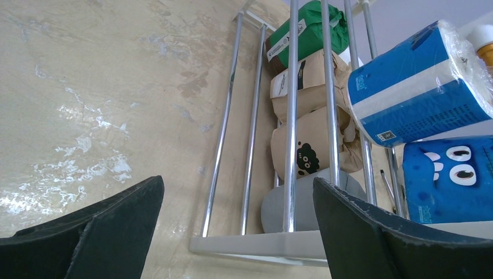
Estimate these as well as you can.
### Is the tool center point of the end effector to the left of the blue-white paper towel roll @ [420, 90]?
yes

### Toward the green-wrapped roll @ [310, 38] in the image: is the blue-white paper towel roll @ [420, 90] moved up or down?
up

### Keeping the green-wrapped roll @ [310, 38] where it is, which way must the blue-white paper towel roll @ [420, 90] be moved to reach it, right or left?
left

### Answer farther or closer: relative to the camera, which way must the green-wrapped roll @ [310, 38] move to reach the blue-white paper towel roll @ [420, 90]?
closer

